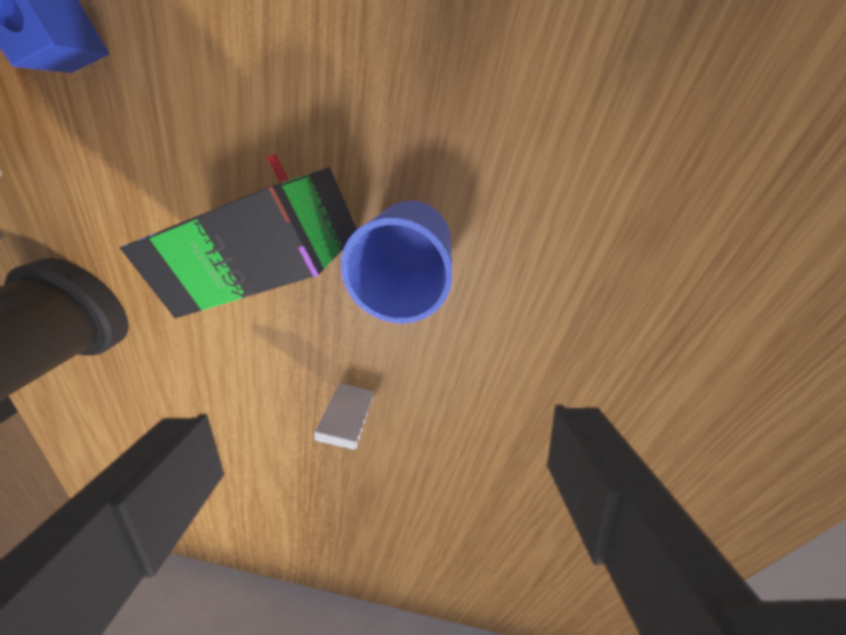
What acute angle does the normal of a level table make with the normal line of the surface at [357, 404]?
Roughly 90°.
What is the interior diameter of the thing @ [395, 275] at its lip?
Roughly 5.5 cm.
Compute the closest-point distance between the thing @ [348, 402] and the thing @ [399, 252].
Roughly 12.0 cm.
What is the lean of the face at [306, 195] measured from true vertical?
Roughly 0°.
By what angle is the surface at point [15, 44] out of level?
Roughly 0°.
